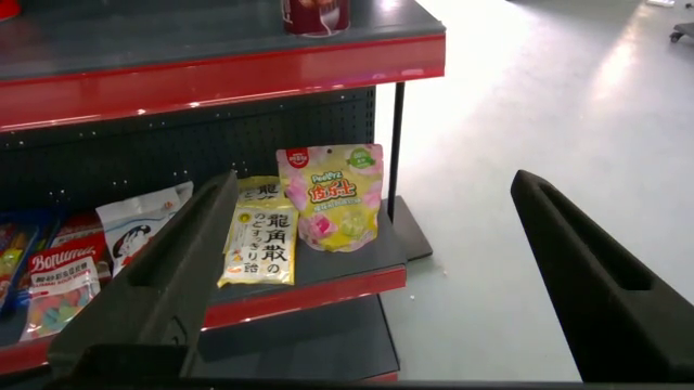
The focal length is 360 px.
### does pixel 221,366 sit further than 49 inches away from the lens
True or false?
False.

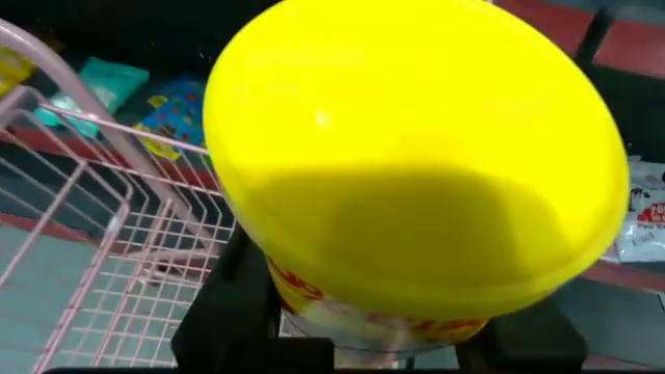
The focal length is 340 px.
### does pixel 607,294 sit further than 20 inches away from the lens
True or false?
True.

